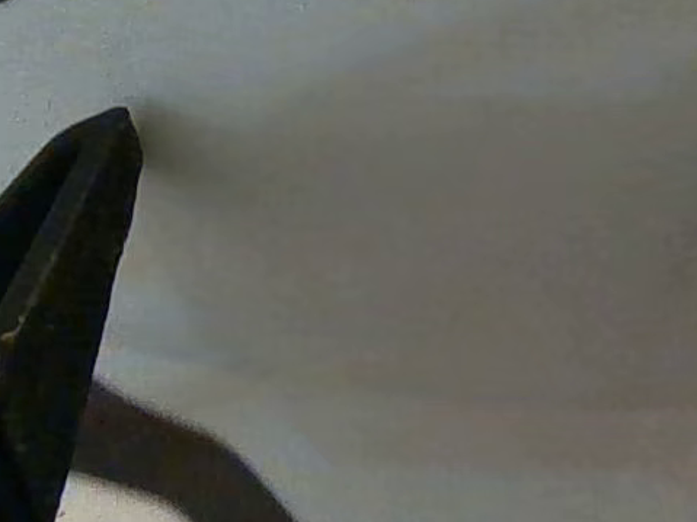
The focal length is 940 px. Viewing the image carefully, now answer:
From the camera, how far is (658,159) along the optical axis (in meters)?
0.128

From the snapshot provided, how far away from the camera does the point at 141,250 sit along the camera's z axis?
0.137 metres

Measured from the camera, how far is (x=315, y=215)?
13.5 centimetres

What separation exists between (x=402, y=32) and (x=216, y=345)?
0.182 feet

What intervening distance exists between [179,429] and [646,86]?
0.088 metres

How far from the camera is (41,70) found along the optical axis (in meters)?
0.134

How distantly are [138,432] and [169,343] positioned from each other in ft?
0.058

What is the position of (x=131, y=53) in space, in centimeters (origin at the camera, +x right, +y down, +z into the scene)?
(-3.0, -2.9, 12.9)

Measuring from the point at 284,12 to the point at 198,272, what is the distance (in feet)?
0.131

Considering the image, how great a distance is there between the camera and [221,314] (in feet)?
0.468

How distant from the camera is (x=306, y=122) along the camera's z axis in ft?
0.425

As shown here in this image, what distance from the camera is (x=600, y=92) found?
12.4 centimetres

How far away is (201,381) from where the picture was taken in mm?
148

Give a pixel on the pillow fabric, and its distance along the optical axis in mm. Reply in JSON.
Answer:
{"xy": [514, 131], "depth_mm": 127}

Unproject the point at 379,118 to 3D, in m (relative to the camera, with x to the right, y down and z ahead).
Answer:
(0.004, -0.020, 0.128)
